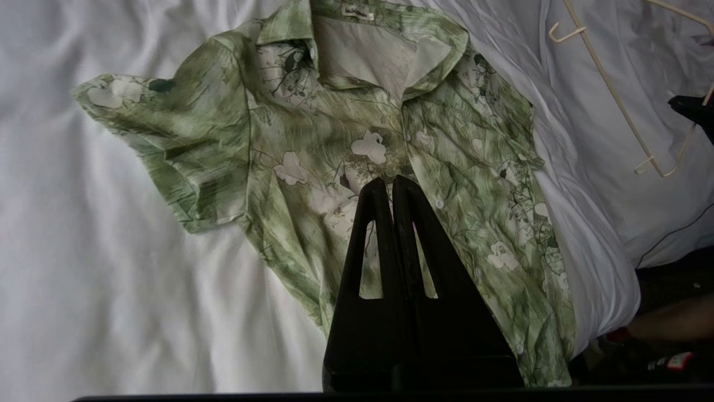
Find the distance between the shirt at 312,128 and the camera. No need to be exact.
41 centimeters
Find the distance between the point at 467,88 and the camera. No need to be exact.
61 centimeters
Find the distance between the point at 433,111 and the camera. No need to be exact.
55 centimeters
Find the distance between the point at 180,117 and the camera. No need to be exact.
34 centimeters
